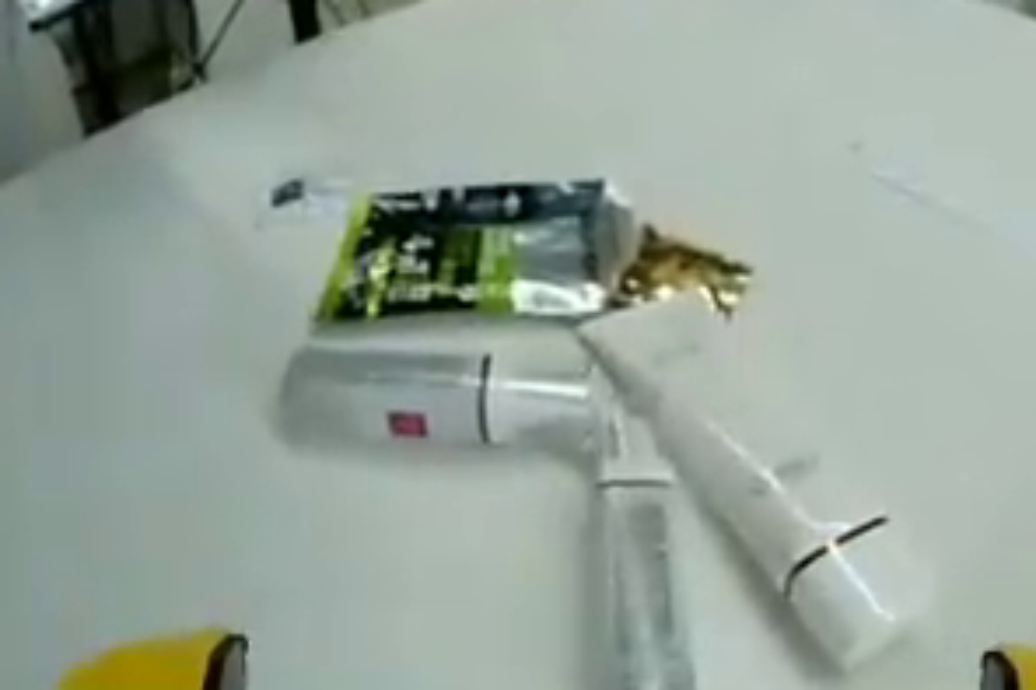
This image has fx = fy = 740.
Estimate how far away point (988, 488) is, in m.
0.27
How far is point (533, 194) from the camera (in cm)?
42.1
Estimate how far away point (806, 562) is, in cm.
21.7
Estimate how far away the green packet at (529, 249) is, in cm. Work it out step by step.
True size ≈ 15.7 cm
Opposite edges: (340, 252), (634, 248)
Apparent size = √((634 − 340)² + (252 − 248)²) = 294 px
Depth = focal length × true size ÷ apparent size = 740 × 15.7 ÷ 294 = 39.5 cm
